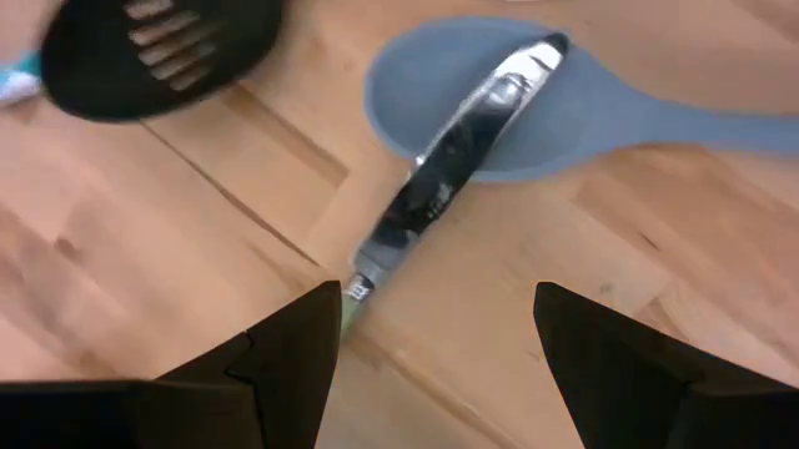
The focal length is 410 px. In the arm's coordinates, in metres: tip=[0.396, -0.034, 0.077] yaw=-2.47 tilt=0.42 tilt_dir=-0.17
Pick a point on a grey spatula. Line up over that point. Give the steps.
Grey spatula: pixel (563, 112)
Spot straight below the gripper: (470, 268)
Gap right in the image ≈ 0.035 m
Gap up in the image ≈ 0.057 m
Image right, in the arm's axes = (cos(yaw), sin(yaw)) = (cos(-2.47), sin(-2.47)) = (-0.783, -0.622)
Image up, in the arm's axes = (-sin(yaw), cos(yaw)) = (0.622, -0.783)
Move = gap right · image right + gap up · image up = 0.035 · (-0.783, -0.622) + 0.057 · (0.622, -0.783) = (0.008, -0.066) m
Target = tip + move = (0.396, -0.034) + (0.008, -0.066) = (0.404, -0.100) m
Length of the move = √(0.008² + (-0.066)²) = 0.066 m
Already lined up (within 0.02 m)? 0.066 ≥ 0.02, so no
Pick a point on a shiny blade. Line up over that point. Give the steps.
Shiny blade: pixel (456, 157)
Spot straight below the gripper: (470, 268)
Gap right in the image ≈ -0.002 m
Gap up in the image ≈ 0.042 m
Image right, in the arm's axes = (cos(yaw), sin(yaw)) = (cos(-2.47), sin(-2.47)) = (-0.783, -0.622)
Image up, in the arm's axes = (-sin(yaw), cos(yaw)) = (0.622, -0.783)
Move = gap right · image right + gap up · image up = -0.002 · (-0.783, -0.622) + 0.042 · (0.622, -0.783) = (0.028, -0.032) m
Target = tip + move = (0.396, -0.034) + (0.028, -0.032) = (0.424, -0.066) m
Length of the move = √(0.028² + (-0.032)²) = 0.043 m
Already lined up (within 0.02 m)? 0.043 ≥ 0.02, so no
